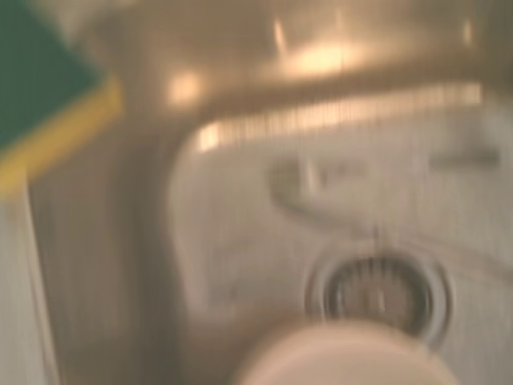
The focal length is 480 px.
[INFO] gripper opening for the drain seen at (385, 290): 2.1 inches.
[INFO] longest extent of the drain seen at (385, 290): 3.4 inches.
[INFO] the drain seen at (385, 290) camera distance: 15.3 inches.
